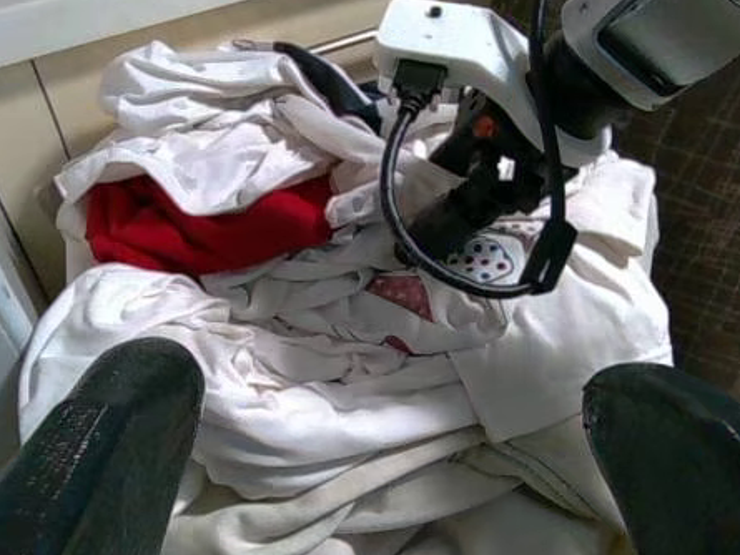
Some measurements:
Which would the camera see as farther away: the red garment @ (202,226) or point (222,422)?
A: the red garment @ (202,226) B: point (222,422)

A: the red garment @ (202,226)

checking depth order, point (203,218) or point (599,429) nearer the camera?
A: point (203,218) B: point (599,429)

B: point (599,429)

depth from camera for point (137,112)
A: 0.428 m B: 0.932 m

A: 0.428 m

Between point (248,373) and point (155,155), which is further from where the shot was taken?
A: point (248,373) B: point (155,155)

B: point (155,155)

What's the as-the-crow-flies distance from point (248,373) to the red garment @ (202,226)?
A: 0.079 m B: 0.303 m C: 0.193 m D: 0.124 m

D: 0.124 m

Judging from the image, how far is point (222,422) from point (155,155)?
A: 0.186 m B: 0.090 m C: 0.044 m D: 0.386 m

A: 0.186 m

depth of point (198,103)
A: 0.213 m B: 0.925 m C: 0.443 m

C: 0.443 m

